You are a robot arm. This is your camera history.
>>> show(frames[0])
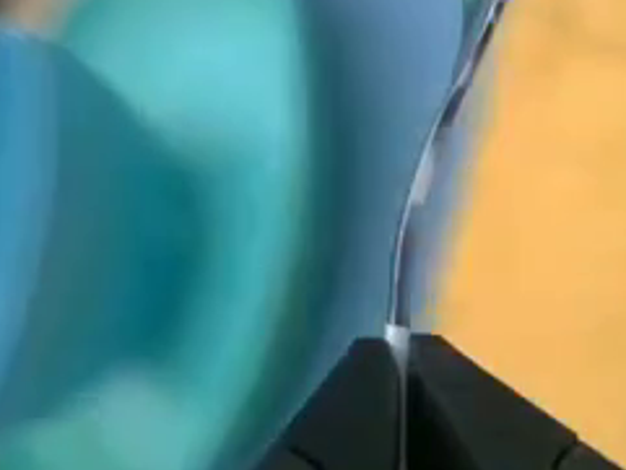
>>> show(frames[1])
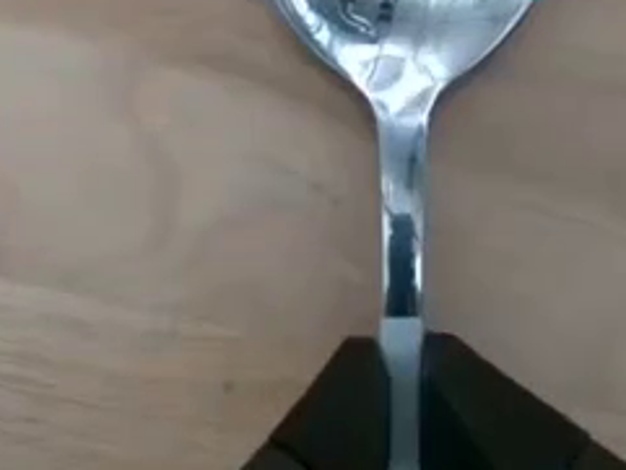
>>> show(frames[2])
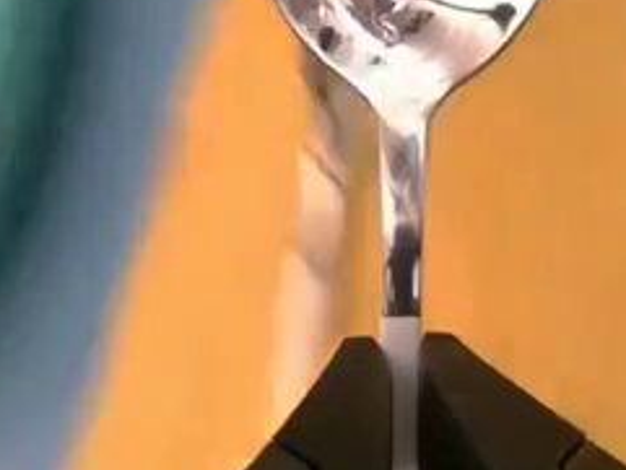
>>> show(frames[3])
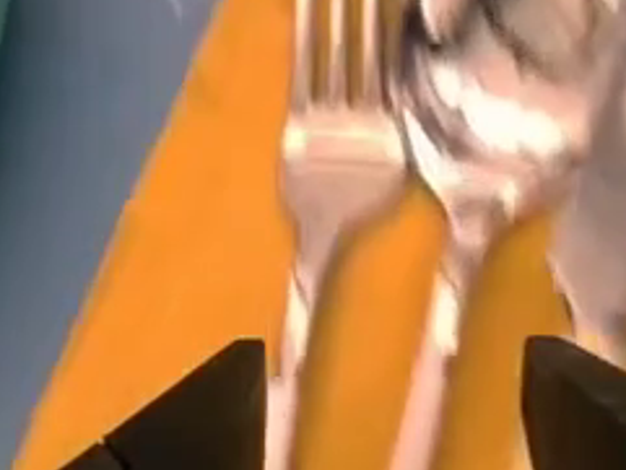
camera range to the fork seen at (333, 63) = 157 mm
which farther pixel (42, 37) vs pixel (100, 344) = Pixel (42, 37)
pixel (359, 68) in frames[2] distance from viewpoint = 100 mm
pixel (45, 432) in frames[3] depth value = 157 mm
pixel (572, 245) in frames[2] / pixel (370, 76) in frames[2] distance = 42 mm
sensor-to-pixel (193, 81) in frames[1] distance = 97 mm
